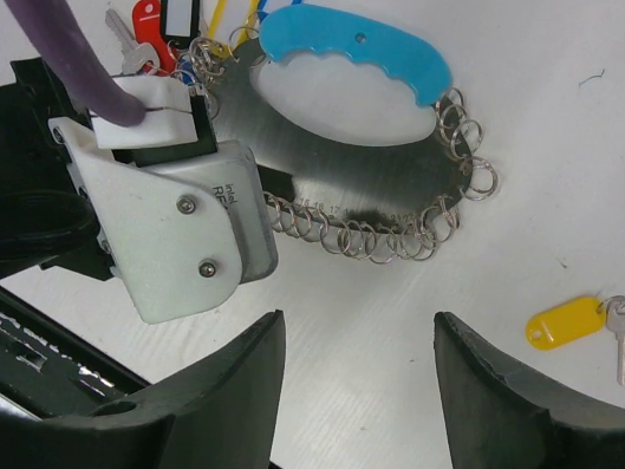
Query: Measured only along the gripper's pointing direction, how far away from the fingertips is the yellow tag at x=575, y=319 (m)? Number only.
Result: 0.068
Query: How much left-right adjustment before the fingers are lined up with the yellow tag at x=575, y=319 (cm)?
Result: 12.8 to the right
